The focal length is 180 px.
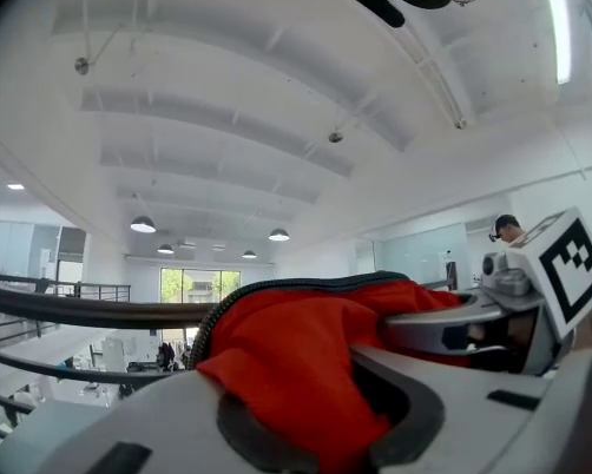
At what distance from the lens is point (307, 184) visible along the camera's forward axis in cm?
468.3

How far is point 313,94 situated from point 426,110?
1791 mm

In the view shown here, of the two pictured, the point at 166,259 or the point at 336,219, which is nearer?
the point at 336,219

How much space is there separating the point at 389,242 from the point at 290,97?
4.67 metres

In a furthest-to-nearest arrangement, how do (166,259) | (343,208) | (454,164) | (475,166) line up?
(166,259)
(343,208)
(454,164)
(475,166)

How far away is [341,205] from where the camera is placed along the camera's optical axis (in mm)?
4497

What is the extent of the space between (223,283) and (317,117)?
270.14 inches

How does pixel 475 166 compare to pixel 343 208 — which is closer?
pixel 475 166

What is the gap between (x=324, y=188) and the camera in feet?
15.99

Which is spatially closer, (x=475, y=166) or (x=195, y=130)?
(x=475, y=166)

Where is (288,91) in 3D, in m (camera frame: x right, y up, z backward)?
(-0.172, 2.124, -2.256)

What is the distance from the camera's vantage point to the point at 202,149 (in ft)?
11.08

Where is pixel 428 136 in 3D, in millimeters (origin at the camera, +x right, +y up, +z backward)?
(2327, 1916, -2508)

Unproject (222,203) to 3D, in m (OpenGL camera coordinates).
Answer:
(-2.182, 1.004, -5.186)

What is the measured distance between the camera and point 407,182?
296.7 centimetres

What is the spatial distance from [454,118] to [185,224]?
24.718 ft

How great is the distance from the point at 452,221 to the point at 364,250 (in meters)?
2.63

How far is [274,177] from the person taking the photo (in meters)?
4.45

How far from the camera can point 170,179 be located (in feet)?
13.08

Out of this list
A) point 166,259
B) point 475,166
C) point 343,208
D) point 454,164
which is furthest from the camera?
point 166,259

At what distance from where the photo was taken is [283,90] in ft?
7.35

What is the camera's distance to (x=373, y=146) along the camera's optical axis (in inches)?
125.03

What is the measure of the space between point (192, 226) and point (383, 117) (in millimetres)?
6470
